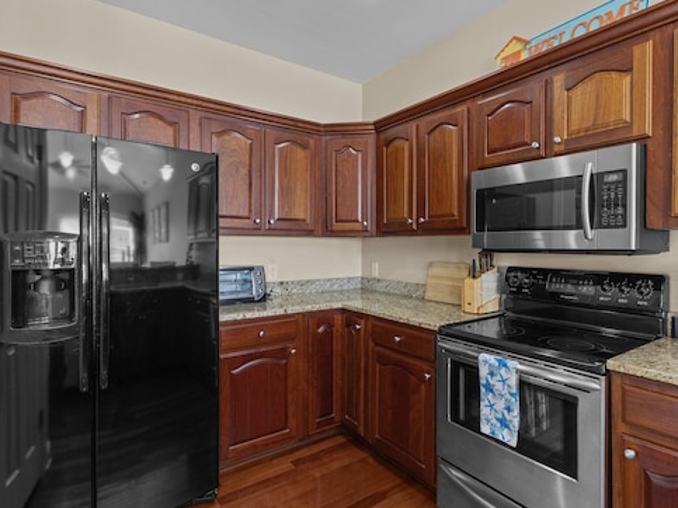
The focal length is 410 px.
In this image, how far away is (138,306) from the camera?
1845 millimetres

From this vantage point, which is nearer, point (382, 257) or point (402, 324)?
point (402, 324)

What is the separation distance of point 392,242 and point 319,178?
77cm

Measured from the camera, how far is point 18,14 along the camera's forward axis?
233 cm

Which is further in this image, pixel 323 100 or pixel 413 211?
pixel 323 100

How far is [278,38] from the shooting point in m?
2.82

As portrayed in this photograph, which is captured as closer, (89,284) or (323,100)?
(89,284)

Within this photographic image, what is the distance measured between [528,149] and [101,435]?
2313 millimetres

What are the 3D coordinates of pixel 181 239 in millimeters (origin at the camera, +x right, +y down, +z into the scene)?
(-723, -68, 1929)

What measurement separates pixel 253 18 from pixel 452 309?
2.20 metres

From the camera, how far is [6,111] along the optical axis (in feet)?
6.65

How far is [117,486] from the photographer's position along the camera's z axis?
72.1 inches

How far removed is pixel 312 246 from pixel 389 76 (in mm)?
1514

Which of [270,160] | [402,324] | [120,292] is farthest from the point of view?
[270,160]

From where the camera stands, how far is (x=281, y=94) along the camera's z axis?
3184 mm

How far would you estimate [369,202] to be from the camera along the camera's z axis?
9.58 feet

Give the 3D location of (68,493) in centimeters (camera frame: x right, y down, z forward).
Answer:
(-110, 98, 174)

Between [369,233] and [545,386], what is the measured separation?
1.67 metres

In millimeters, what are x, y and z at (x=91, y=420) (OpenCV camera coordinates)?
(-1030, 698, 1773)

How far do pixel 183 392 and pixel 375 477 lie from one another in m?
1.15

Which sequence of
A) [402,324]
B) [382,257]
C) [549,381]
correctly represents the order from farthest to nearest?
[382,257] > [402,324] > [549,381]

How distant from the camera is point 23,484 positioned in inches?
65.6

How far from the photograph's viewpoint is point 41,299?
170 cm
